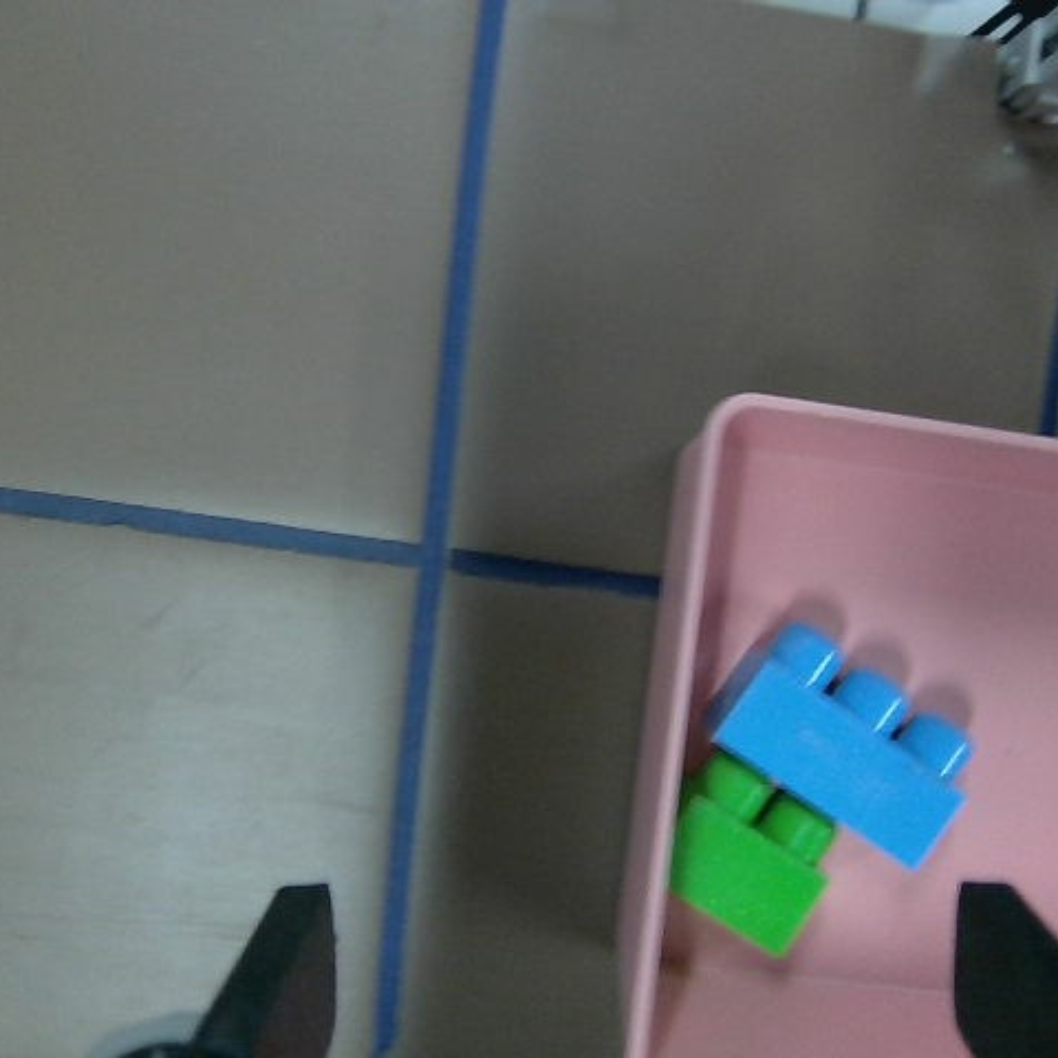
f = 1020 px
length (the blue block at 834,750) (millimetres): 96
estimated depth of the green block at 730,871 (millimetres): 391
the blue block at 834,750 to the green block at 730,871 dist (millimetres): 61
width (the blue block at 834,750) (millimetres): 56
